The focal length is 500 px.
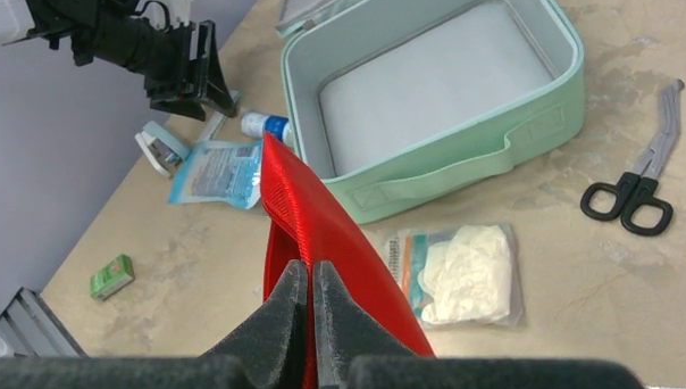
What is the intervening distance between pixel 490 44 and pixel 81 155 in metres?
0.562

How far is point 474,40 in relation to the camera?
54.8 centimetres

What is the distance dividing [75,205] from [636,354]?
705 millimetres

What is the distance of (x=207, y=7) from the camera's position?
2.527ft

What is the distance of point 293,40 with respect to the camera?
558 mm

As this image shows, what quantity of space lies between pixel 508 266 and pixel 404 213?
0.380 feet

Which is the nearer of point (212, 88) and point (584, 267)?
point (584, 267)

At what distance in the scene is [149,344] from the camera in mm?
540

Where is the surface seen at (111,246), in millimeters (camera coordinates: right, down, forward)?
(-317, 71, 655)

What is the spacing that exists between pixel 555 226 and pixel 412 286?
129mm

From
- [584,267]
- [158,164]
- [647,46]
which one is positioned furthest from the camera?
[158,164]

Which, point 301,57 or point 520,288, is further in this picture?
point 301,57

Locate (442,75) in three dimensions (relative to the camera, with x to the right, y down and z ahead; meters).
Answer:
(0.105, -0.127, 0.543)

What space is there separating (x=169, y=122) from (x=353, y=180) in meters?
0.419

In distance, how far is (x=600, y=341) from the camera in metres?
0.361

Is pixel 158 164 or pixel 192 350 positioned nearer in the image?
pixel 192 350

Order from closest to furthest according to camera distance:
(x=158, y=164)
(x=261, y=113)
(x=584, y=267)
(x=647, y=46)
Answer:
(x=584, y=267), (x=647, y=46), (x=261, y=113), (x=158, y=164)

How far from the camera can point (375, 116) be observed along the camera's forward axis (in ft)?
1.821

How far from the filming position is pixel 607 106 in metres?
0.452

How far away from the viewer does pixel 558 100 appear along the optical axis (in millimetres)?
400

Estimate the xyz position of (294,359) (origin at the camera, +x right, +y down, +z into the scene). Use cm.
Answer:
(-0.8, 2.7, 8.0)

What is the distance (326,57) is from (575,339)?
0.394 m

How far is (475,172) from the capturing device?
1.402 feet
